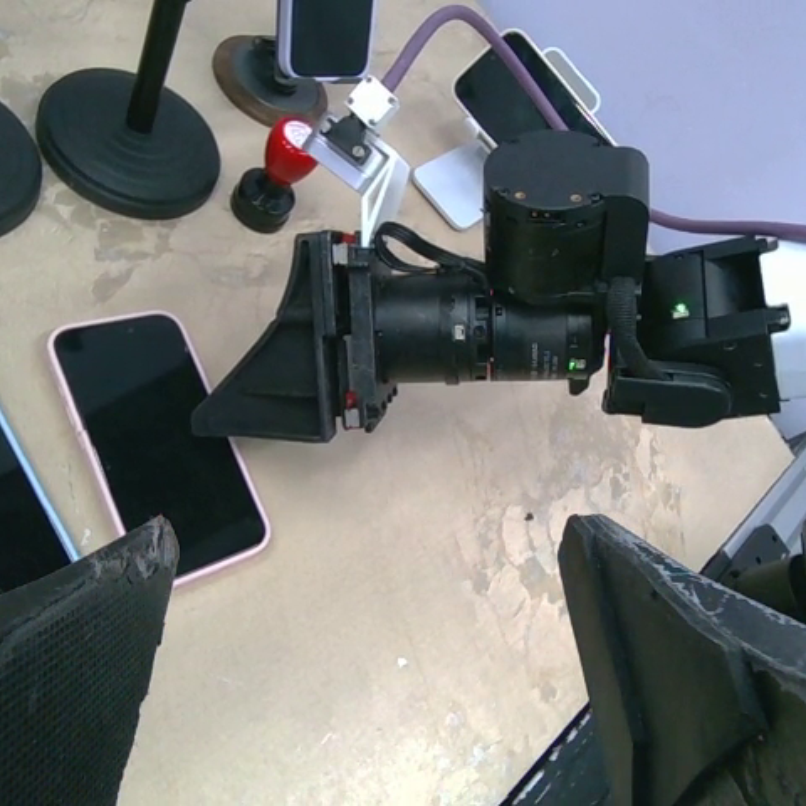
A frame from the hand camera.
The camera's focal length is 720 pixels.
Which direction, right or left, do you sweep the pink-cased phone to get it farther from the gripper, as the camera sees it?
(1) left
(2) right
1
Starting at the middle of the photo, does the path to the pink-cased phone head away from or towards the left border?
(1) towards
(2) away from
1
